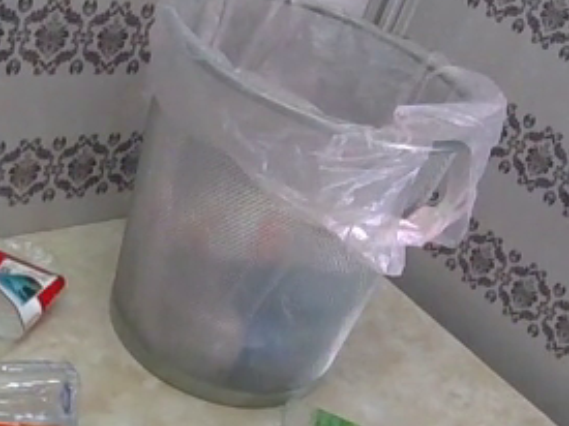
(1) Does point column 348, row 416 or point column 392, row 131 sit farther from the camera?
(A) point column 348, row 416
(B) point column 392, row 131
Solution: A
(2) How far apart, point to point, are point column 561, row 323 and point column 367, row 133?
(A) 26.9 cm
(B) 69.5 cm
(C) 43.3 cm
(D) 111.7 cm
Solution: C
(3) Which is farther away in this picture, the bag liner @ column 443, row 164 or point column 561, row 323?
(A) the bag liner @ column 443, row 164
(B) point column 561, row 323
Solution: B
